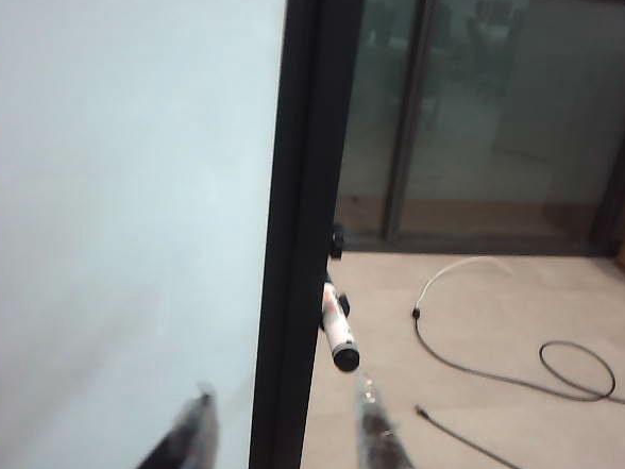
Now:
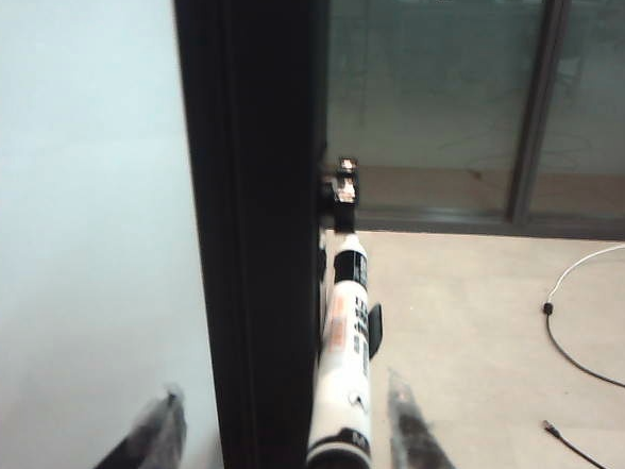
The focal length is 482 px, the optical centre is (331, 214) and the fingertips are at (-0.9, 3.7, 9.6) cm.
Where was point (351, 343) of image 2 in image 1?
[338, 309]
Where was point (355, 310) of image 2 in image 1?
[334, 296]
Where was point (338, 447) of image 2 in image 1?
[347, 347]
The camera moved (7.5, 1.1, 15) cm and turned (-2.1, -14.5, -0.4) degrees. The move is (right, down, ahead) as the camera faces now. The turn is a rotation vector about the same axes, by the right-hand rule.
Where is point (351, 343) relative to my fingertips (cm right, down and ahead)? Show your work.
Same point in image 1: (338, 309)
Lens distortion: small
Corrected for the turn = (338, 309) rotated by (2.1, 14.5, 0.4) degrees = (462, 294)
Parallax in x = 462 - 351 = 111 px
Pixels from centre = 462 - 331 = 131 px
Depth = (focal length * move right - pixels from centre * move ahead) / parallax = (482 * 7.5 - 131 * 15) / 111 = (3615 - 1965) / 111 = 1650 / 111 = 14.9 cm
Right of the camera = (x - centre x) * depth / focal length = (351 - 331) * 14.9 / 482 = 0.6 cm
Down from the camera = (y - centre y) * depth / focal length = (343 - 214) * 14.9 / 482 = 4.0 cm
From the fingertips = (right, down, depth) - fingertips = (0.6, 4.0, 14.9) - (-0.9, 3.7, 9.6) = (1.5, 0.3, 5.3) cm
Between the fingers? no
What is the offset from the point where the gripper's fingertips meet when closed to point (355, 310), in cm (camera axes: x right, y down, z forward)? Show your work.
Same point in image 1: (334, 296)
Lens distortion: small
Corrected for the turn = (334, 296) rotated by (2.1, 14.5, 0.4) degrees = (458, 281)
Parallax in x = 458 - 355 = 103 px
Pixels from centre = 458 - 331 = 127 px
Depth = (focal length * move right - pixels from centre * move ahead) / parallax = (482 * 7.5 - 127 * 15) / 103 = (3615 - 1905) / 103 = 1710 / 103 = 16.6 cm
Right of the camera = (x - centre x) * depth / focal length = (355 - 331) * 16.6 / 482 = 0.8 cm
Down from the camera = (y - centre y) * depth / focal length = (310 - 214) * 16.6 / 482 = 3.3 cm
From the fingertips = (right, down, depth) - fingertips = (0.8, 3.3, 16.6) - (-0.9, 3.7, 9.6) = (1.7, -0.4, 7.0) cm
Between the fingers? no
